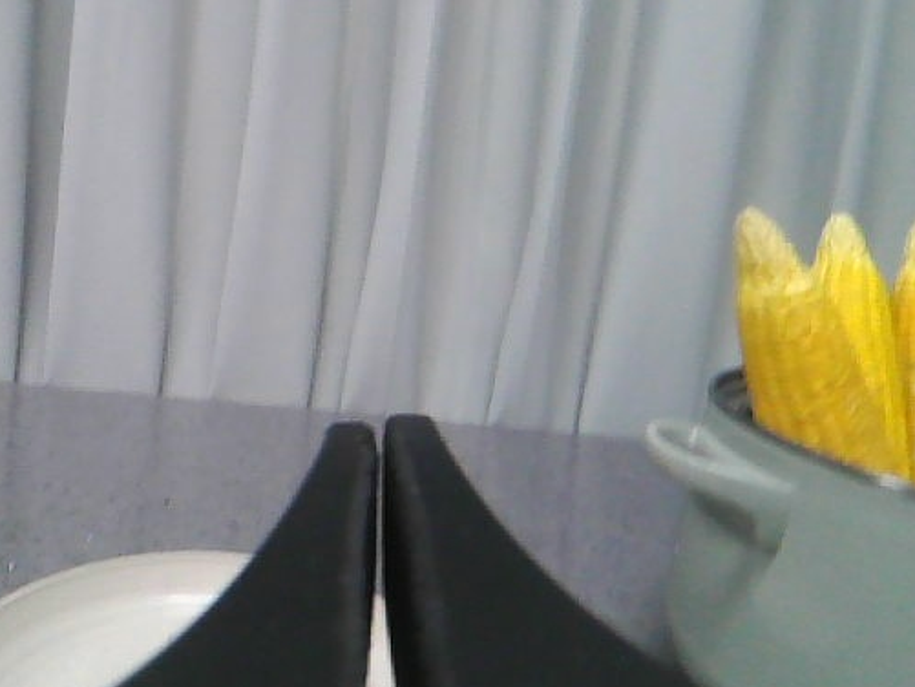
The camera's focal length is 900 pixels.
<question>Move the end effector until it points at the white plate — how far in each direction, sideways and vertical?</question>
<answer>left 128 millimetres; down 211 millimetres</answer>
<question>I need the approach-axis distance from the fingertips to the white plate.</question>
<answer>186 millimetres</answer>
<question>is the grey-green pot on the gripper's right side</question>
<answer>yes</answer>
<question>Tell me the distance from the camera to the grey-green pot.</question>
<answer>329 millimetres</answer>
<question>Would you say the end effector should go up or down, in its camera view, to point directly at the grey-green pot?</question>
<answer>down</answer>
